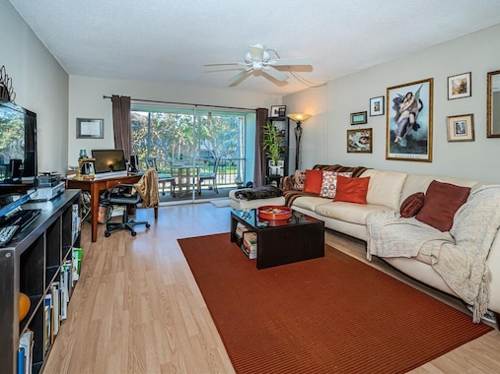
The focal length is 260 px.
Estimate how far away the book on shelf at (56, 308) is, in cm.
156.1
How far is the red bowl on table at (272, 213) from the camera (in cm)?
279.7
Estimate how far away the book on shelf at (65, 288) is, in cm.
170.8
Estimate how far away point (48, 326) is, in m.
1.432
